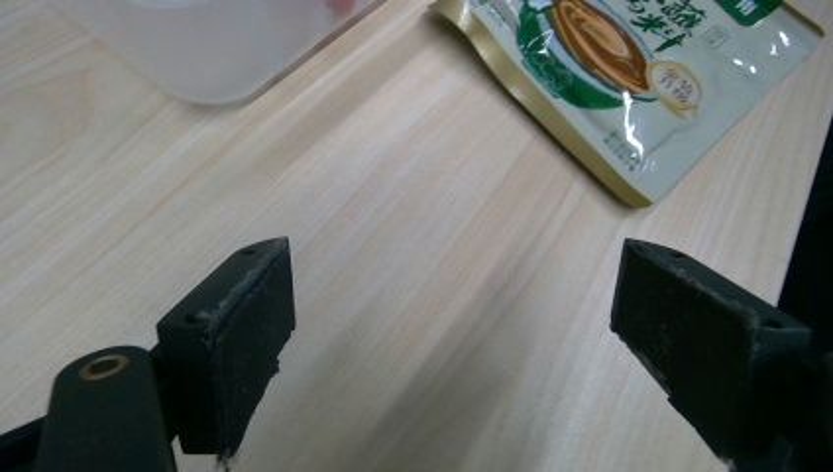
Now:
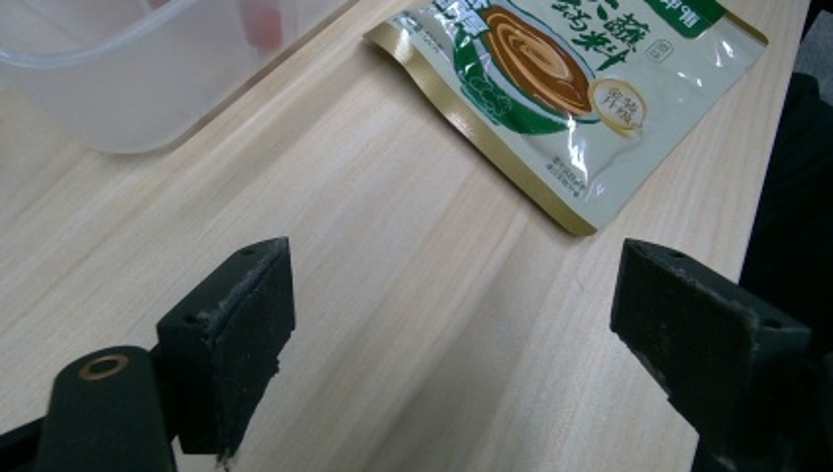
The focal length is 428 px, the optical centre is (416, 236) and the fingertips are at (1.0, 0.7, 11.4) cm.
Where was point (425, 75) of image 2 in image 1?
[489, 46]
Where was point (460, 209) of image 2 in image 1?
[519, 176]
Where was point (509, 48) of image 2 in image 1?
[572, 24]
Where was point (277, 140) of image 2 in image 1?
[345, 101]
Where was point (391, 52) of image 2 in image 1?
[455, 21]
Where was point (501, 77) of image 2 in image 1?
[564, 52]
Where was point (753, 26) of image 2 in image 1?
[809, 18]
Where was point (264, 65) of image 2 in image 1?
[334, 30]
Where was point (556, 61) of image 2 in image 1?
[616, 40]
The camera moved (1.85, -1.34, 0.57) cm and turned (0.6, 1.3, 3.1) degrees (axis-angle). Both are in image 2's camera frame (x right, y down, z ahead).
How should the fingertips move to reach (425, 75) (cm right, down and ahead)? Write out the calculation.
In image 1: (489, 46)
Lens distortion: small
Without the rotation = (489, 46) rotated by (-0.6, -1.3, -3.1) degrees = (469, 49)
Disparity in x = 469 − 425 = 44 px
Pixels from centre = 469 − 416 = 53 px
Depth = (focal length × move right − pixels from centre × move ahead) ÷ disparity = (428 × 1.85 − 53 × 0.57) ÷ 44 = (791.8 − 30.21) ÷ 44 = 761.59 ÷ 44 = 17.3 cm
Right of the camera = (x − centre x) × depth ÷ focal length = (425 − 416) × 17.3 ÷ 428 = 0.4 cm
Down from the camera = (y − centre y) × depth ÷ focal length = (75 − 236) × 17.3 ÷ 428 = -6.5 cm
From the fingertips = (right, down, depth) − fingertips = (0.4, -6.5, 17.3) − (1.0, 0.7, 11.4) = (-0.6, -7.2, 5.9) cm
Between the fingers? no
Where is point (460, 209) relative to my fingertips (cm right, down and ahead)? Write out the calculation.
In image 1: (519, 176)
Lens distortion: small
Without the rotation = (519, 176) rotated by (-0.6, -1.3, -3.1) degrees = (505, 176)
Disparity in x = 505 − 460 = 45 px
Pixels from centre = 505 − 416 = 89 px
Depth = (focal length × move right − pixels from centre × move ahead) ÷ disparity = (428 × 1.85 − 89 × 0.57) ÷ 45 = (791.8 − 50.73) ÷ 45 = 741.07 ÷ 45 = 16.5 cm
Right of the camera = (x − centre x) × depth ÷ focal length = (460 − 416) × 16.5 ÷ 428 = 1.7 cm
Down from the camera = (y − centre y) × depth ÷ focal length = (209 − 236) × 16.5 ÷ 428 = -1.0 cm
From the fingertips = (right, down, depth) − fingertips = (1.7, -1.0, 16.5) − (1.0, 0.7, 11.4) = (0.7, -1.7, 5.1) cm
Between the fingers? no
